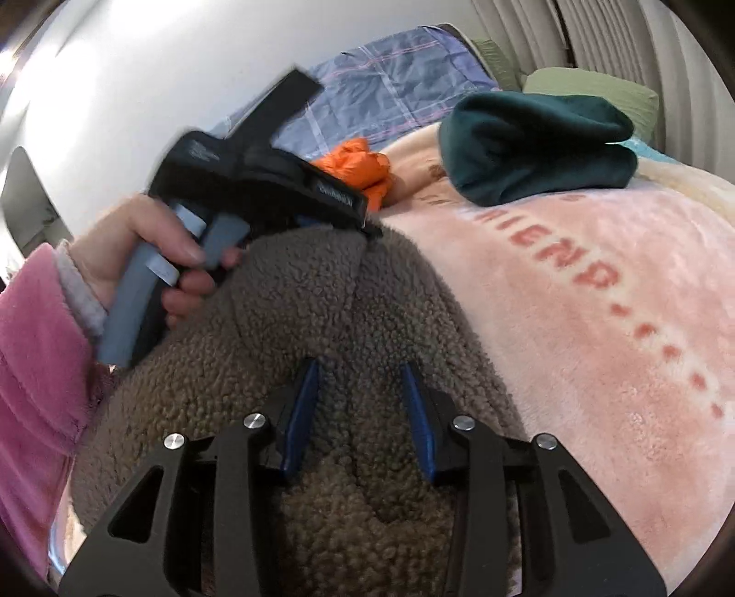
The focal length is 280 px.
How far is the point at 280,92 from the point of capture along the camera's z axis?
132mm

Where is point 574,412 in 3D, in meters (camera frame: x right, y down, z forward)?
(0.098, 0.053, 0.096)

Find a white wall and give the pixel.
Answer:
[138,69]

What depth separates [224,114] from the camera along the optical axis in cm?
91.2

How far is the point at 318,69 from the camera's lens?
31.33 inches

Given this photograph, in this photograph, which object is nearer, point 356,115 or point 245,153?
point 245,153

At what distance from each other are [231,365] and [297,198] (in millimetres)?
91

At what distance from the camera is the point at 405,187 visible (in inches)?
18.75

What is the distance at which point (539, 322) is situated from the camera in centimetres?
13.8

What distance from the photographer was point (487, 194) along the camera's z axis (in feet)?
0.82

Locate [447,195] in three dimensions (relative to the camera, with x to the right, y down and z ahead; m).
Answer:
(0.120, -0.148, 0.378)

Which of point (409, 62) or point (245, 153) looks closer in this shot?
point (245, 153)

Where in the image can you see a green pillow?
[592,87]

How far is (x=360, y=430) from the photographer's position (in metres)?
0.10

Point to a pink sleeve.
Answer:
(36, 349)

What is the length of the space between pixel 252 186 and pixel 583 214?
23.7cm

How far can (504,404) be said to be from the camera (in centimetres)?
11.2

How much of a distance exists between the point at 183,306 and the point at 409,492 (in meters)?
0.14

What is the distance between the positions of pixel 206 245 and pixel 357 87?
0.97 m
